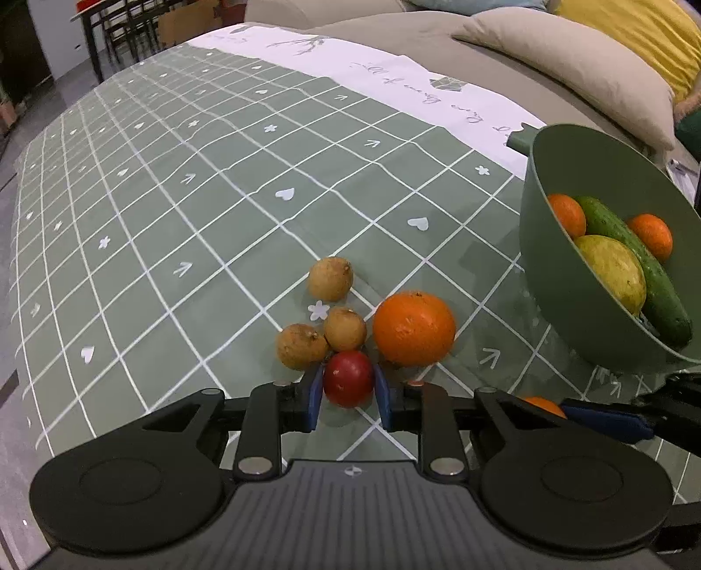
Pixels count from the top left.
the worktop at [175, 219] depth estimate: 9.3 inches
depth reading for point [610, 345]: 5.0 inches
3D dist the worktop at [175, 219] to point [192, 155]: 3.6 inches
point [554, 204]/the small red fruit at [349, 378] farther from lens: point [554, 204]
